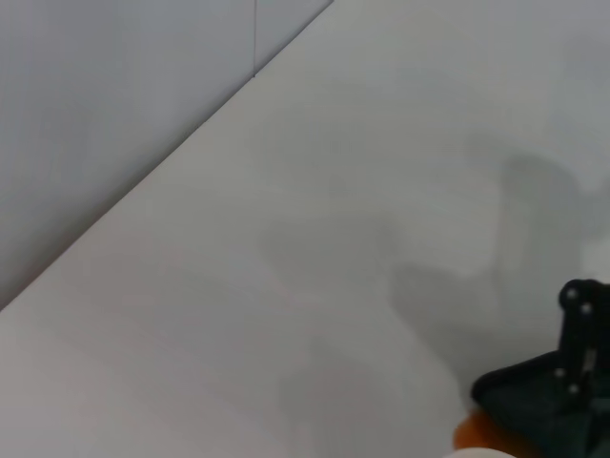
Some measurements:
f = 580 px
* **the grey wall located at (114,115) → the surface at (141,354) length (m):** 0.164
* **farthest of the surface at (325,365) and the surface at (267,246):** surface at (267,246)
* **the surface at (130,435) to the surface at (512,161) straight line (m):** 0.373
* **dist the surface at (325,365) to the surface at (267,246) (m):** 0.101
* **estimated depth of the grey wall located at (114,115) (m):** 0.402
* **the surface at (512,161) camera depth (m):** 0.505
* **range to the surface at (45,187) (m):** 0.376
* **the surface at (45,187) distance from the surface at (379,419) (m):** 0.255
